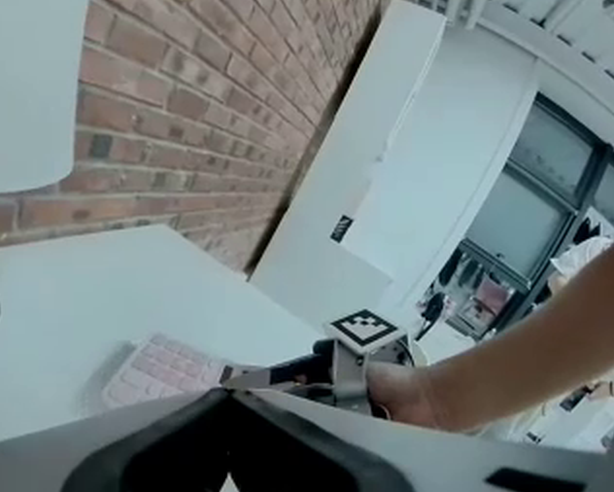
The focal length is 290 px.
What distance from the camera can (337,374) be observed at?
0.771ft

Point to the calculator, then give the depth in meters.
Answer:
[166, 368], 0.264 meters

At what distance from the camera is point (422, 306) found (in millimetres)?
2560

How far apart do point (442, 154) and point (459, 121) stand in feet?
0.99

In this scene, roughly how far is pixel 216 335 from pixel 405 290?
2334 millimetres

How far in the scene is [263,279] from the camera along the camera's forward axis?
153.2 cm

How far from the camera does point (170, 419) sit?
0.07m

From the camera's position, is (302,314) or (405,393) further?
(302,314)

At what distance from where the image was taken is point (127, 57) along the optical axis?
34.1 centimetres

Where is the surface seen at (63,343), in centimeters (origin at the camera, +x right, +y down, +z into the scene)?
(-26.4, 11.2, 24.4)

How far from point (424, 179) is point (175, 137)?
7.168ft

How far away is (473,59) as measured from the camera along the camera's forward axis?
210.6 cm

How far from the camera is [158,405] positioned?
83 millimetres

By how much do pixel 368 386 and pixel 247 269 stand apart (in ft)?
4.70

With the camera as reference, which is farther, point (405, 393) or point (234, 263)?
point (234, 263)

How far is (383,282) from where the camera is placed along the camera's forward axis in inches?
55.47

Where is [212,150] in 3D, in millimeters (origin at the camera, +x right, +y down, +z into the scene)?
(-231, -246, 701)

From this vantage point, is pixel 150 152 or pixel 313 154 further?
pixel 313 154
